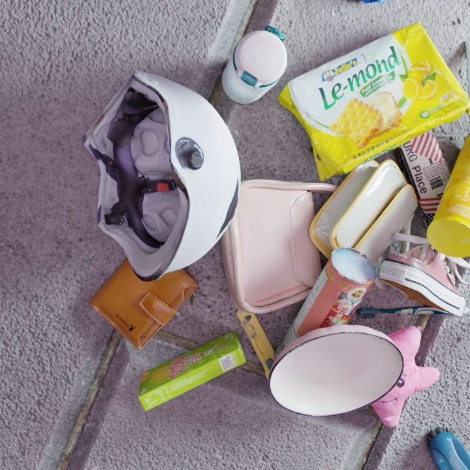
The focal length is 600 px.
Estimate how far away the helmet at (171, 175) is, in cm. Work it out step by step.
Opposite edges: (151, 73), (151, 281)
Actual size ≈ 27.2 cm
Size in pixels = 281 − 73 = 208 px
Depth = focal length × actual size / size in pixels = 600 × 27.2 / 208 = 78.5 cm
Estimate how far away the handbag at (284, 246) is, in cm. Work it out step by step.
Opposite edges: (267, 179), (267, 313)
Actual size ≈ 19.8 cm
Size in pixels = 313 − 179 = 134 px
Depth = focal length × actual size / size in pixels = 600 × 19.8 / 134 = 88.7 cm
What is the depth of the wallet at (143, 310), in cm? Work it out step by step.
Opposite edges: (186, 270), (124, 337)
Actual size ≈ 13.1 cm
Size in pixels = √((186 − 124)² + (337 − 270)²) = 91 px
Depth = focal length × actual size / size in pixels = 600 × 13.1 / 91 = 86.4 cm
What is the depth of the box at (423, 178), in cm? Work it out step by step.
Opposite edges: (396, 149), (430, 222)
Actual size ≈ 12.6 cm
Size in pixels = √((430 − 396)² + (222 − 149)²) = 81 px
Depth = focal length × actual size / size in pixels = 600 × 12.6 / 81 = 93.3 cm
